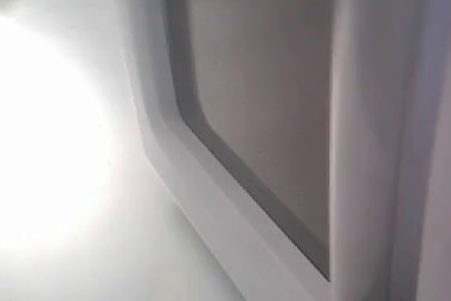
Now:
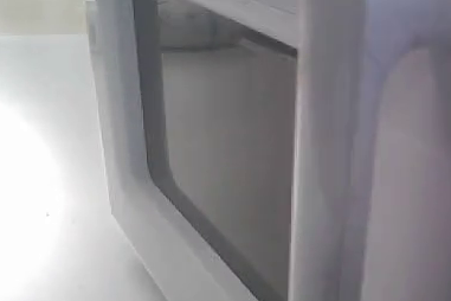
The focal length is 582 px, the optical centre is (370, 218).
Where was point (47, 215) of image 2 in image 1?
[84, 155]
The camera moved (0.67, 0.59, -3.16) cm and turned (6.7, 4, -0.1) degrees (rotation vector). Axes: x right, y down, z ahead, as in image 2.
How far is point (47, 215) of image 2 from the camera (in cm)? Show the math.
Same point in image 1: (84, 155)
Lens distortion: too large to triangulate
Depth: about 45.7 cm
